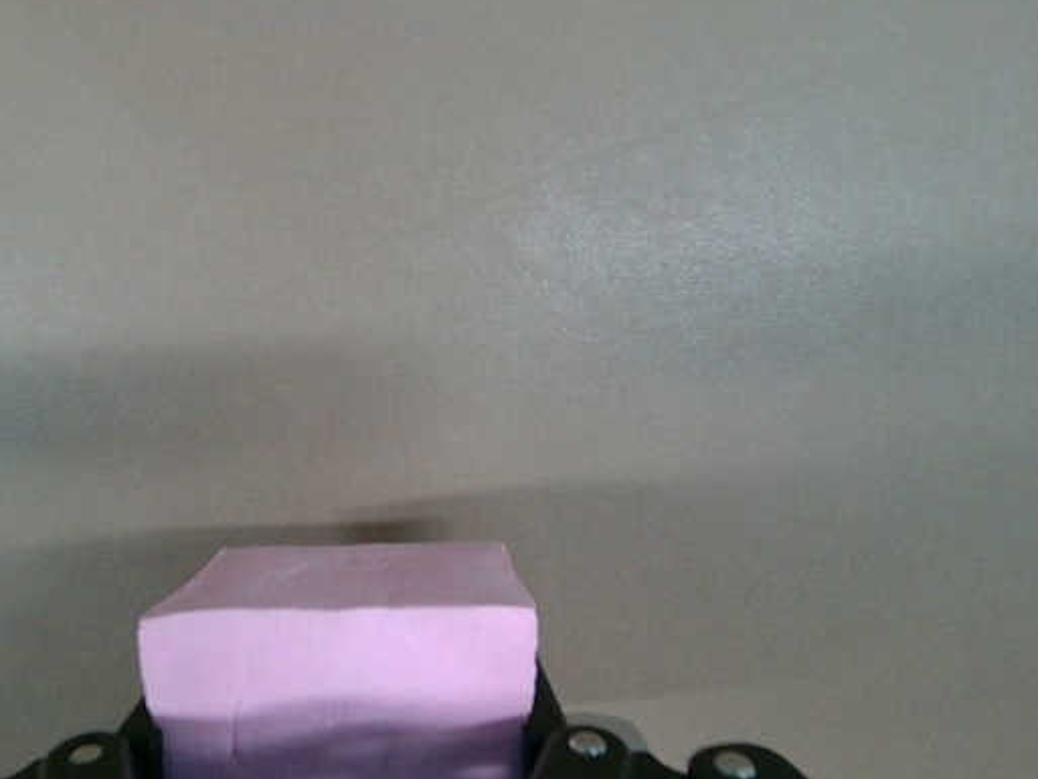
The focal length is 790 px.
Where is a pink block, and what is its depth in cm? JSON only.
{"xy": [338, 690], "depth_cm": 11.8}
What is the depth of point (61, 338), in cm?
21.1
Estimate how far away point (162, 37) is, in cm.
20.6
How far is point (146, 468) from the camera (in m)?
0.214
